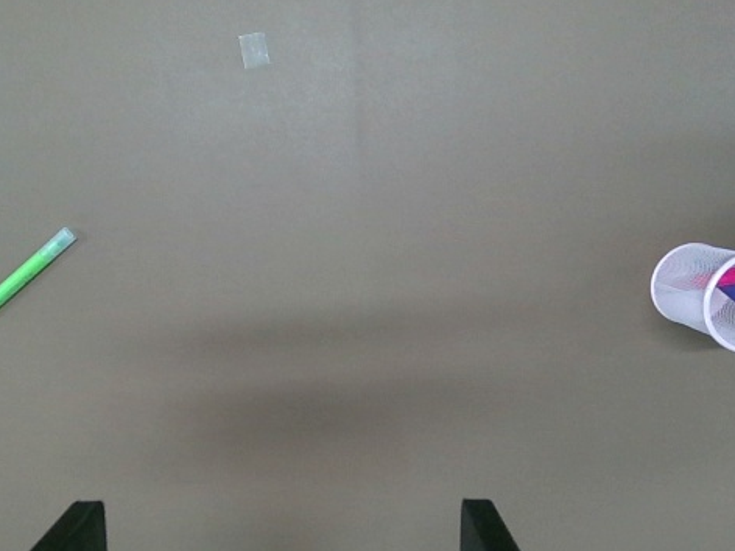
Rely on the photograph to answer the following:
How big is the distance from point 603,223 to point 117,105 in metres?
0.484

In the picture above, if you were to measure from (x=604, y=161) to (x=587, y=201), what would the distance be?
4.1 centimetres

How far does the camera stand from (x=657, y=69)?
1.927ft

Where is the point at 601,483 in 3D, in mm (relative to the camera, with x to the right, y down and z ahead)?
(247, 220, 650)

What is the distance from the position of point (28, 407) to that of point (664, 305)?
0.653 metres

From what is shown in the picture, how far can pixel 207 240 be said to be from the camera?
0.588 meters

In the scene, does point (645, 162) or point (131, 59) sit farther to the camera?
point (645, 162)

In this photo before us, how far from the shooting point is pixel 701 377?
0.638 metres

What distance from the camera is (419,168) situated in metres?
0.589

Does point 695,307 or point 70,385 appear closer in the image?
point 695,307

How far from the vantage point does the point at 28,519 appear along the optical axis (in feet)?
2.041

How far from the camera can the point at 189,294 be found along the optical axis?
23.43 inches

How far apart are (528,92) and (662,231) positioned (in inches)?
7.48

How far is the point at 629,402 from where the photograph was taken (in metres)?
0.638

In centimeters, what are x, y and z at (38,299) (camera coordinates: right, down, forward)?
(-33.4, 2.4, 58.7)

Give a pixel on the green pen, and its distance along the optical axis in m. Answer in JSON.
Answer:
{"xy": [21, 273], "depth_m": 0.575}

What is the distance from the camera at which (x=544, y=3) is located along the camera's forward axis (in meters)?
0.572
